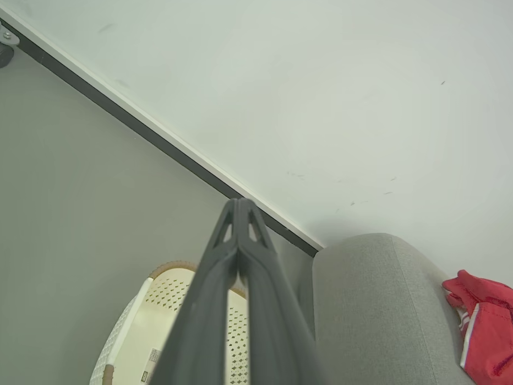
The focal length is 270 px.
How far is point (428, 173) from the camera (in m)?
0.672
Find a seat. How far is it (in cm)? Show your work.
Location: (374, 313)
Endpoints: (314, 309), (452, 309)
Apparent size = 452 - 314 = 138 px
Actual size: about 28.6 cm
Distance from the camera = focal length * actual size / apparent size = 270 * 28.6 / 138 = 56.0 cm
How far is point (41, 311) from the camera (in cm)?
40.0
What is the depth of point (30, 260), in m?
0.426
